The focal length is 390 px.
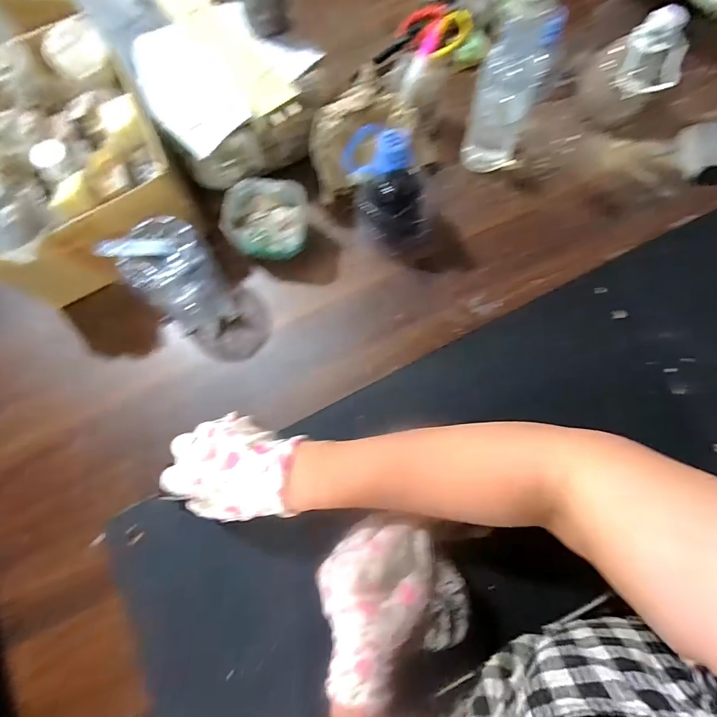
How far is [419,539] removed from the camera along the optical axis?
314 mm

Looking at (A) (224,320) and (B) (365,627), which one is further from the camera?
(A) (224,320)

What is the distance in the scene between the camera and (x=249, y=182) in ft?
1.67

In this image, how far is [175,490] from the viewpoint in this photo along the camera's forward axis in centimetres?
33.0

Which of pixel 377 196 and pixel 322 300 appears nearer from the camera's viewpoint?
pixel 377 196

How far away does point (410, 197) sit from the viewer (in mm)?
491

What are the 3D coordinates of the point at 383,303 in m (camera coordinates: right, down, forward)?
(0.034, -0.073, 0.531)

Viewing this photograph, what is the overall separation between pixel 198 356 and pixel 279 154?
303mm

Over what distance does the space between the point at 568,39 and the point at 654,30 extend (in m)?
0.22

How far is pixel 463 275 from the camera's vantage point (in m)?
0.52

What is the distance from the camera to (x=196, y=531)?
15.80 inches

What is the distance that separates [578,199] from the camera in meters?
0.54

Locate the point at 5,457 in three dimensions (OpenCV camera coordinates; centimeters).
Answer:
(-43.7, 12.3, 48.2)

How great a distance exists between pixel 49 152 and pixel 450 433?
0.57m

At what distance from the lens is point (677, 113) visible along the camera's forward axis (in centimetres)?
57.0

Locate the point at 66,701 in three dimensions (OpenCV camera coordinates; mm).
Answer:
(-324, 382, 426)

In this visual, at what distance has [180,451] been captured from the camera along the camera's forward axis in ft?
1.13

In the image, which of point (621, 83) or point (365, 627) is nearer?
point (365, 627)

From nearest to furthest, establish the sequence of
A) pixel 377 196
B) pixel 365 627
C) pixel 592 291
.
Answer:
pixel 365 627
pixel 592 291
pixel 377 196

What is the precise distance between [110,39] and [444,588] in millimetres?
737

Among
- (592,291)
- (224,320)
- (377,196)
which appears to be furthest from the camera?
(224,320)

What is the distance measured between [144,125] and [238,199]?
0.410 feet

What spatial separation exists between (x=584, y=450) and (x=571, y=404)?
170 mm
